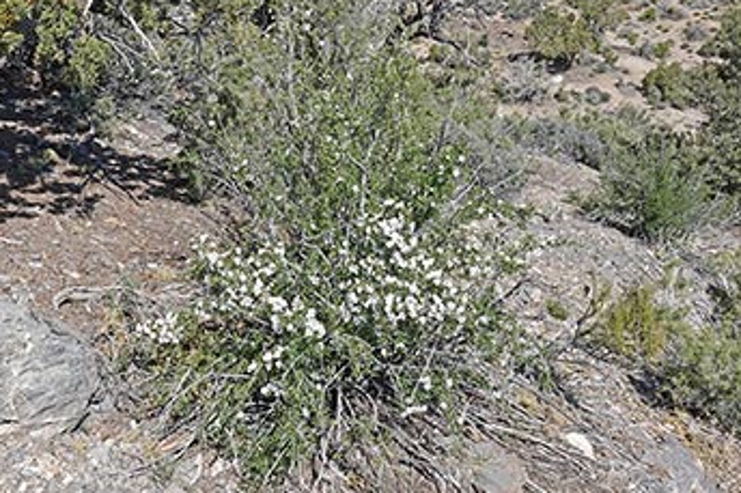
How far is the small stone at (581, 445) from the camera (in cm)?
385.4
